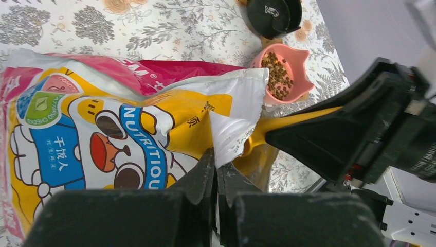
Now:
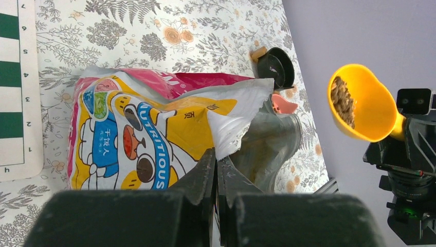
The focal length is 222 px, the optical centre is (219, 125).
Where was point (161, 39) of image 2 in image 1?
[101, 11]
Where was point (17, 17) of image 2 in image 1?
out of view
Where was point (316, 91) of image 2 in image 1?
[340, 21]
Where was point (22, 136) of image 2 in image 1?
out of view
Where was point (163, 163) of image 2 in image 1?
moved
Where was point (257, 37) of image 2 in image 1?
out of view
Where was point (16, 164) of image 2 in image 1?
out of view
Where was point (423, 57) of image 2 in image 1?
out of view
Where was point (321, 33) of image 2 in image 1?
out of view
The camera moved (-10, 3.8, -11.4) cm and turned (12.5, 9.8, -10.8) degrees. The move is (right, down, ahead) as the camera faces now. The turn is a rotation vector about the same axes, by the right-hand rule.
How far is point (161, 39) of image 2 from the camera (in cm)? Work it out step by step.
Match in image 1: (101, 11)
Lens distortion: small
With the camera's turn undone = (101, 11) rotated by (-12.5, -9.8, 10.8) degrees = (82, 36)
Shift in x = 82 - 161 = -79 px
Pixels from centre = 82 - 219 = -137 px
Depth = (focal length * move right - pixels from centre * move ahead) / shift = (222 * (-10) - (-137) * (-11.4)) / (-79) = (-2220 - 1561.8) / (-79) = -3781.8 / (-79) = 47.9 cm
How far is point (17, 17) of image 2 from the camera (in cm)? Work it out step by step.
Match in image 1: out of view, so can't triangulate
Depth ≈ 33.4 cm
